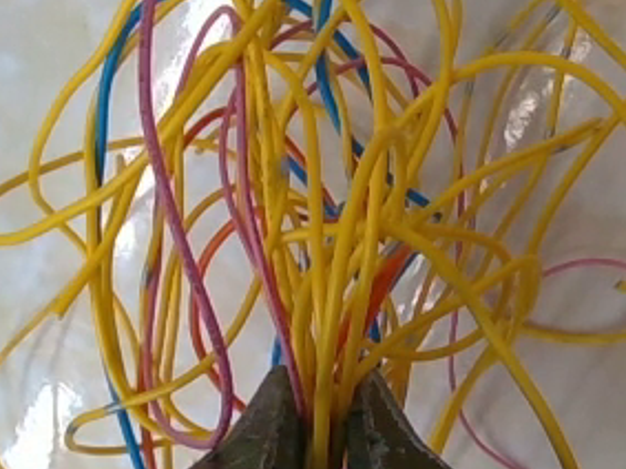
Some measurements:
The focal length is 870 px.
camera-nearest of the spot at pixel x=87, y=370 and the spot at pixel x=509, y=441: the spot at pixel x=509, y=441
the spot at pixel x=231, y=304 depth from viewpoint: 0.221 m
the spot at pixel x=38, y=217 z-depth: 0.237 m
